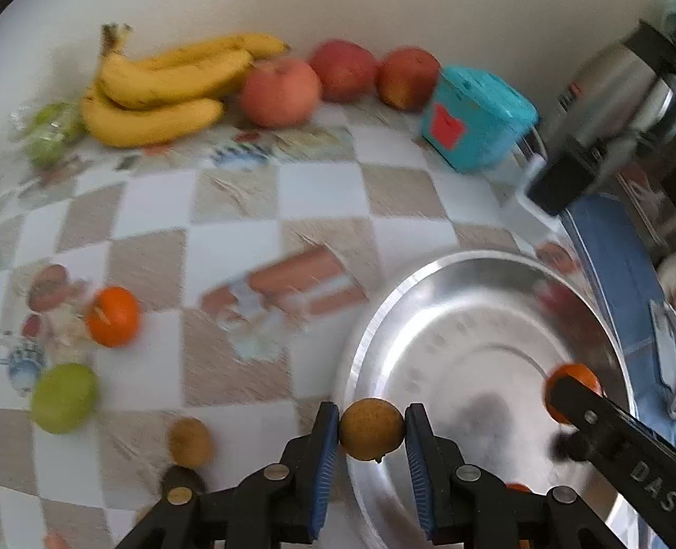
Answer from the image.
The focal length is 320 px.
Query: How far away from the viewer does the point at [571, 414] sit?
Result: 11.0cm
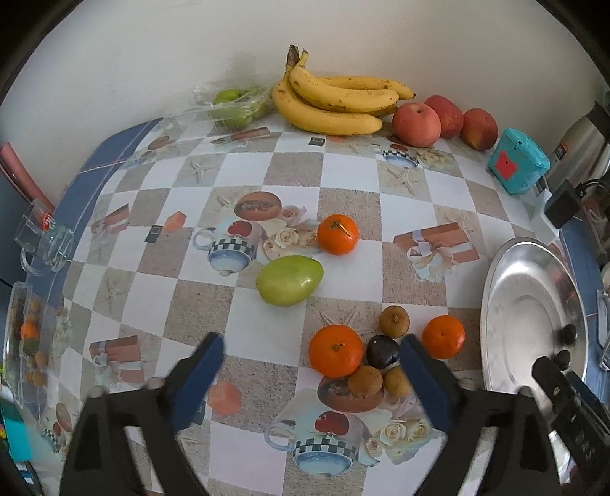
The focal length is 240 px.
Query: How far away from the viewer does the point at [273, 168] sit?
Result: 26.8cm
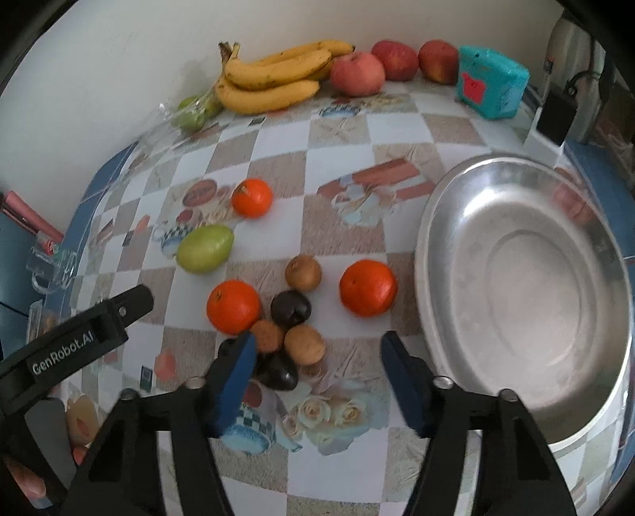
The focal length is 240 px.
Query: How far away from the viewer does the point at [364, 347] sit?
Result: 15.5cm
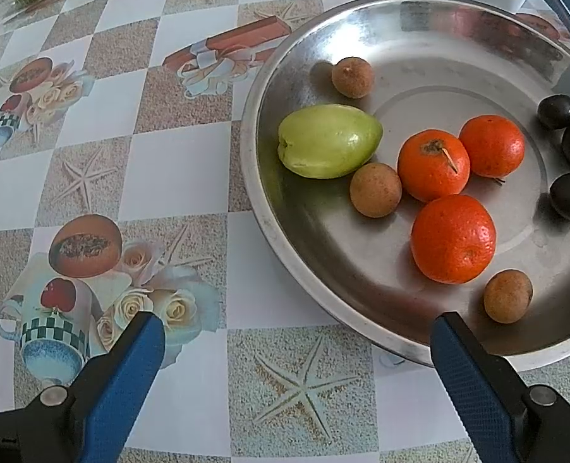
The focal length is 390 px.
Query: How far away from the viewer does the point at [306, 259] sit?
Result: 16.1cm
